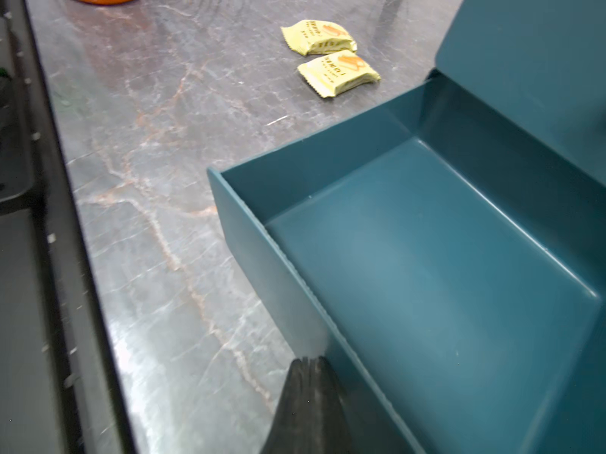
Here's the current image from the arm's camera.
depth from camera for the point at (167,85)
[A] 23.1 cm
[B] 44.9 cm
A
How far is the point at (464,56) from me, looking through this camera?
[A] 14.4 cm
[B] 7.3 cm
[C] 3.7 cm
A
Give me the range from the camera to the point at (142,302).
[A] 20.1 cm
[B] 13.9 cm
B
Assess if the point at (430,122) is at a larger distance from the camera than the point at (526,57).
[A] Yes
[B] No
A
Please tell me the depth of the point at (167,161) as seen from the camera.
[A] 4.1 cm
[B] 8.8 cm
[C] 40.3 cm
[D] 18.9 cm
D
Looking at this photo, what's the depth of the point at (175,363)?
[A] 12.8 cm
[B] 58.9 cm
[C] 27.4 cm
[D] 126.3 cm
A
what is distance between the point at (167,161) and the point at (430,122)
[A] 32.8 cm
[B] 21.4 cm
B
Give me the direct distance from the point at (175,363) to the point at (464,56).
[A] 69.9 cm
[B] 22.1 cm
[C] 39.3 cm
B
